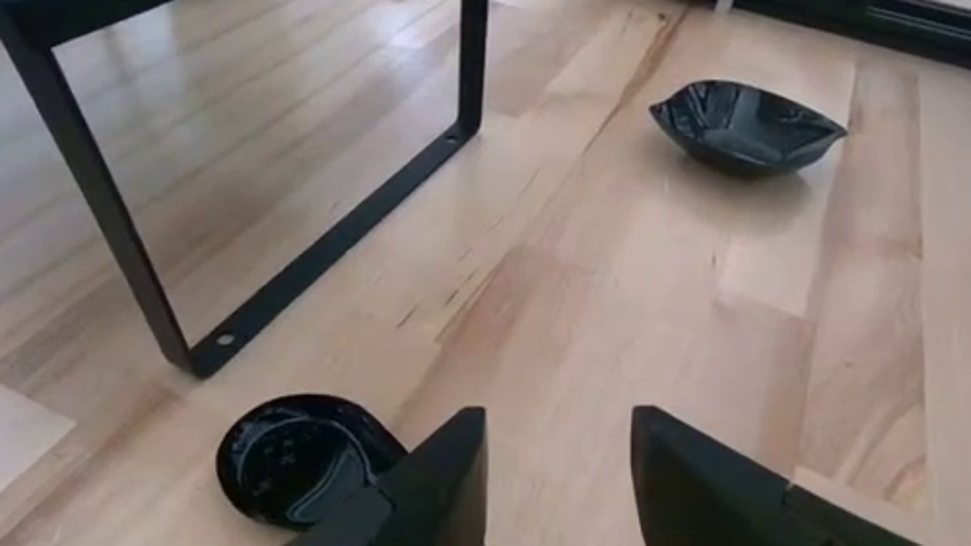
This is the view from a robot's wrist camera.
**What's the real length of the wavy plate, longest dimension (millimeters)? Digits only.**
94

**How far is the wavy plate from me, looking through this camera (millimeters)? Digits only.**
361

